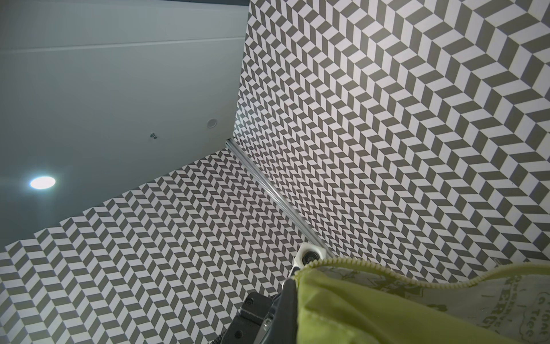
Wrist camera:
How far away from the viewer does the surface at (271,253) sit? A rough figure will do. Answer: Approx. 0.76m
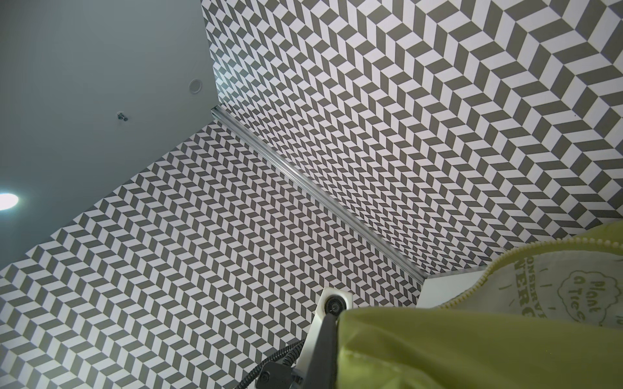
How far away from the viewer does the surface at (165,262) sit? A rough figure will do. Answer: Approx. 0.64m
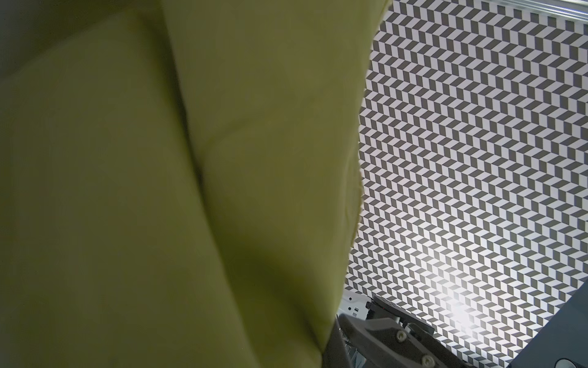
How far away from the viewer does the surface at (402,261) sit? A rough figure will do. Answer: Approx. 0.76m
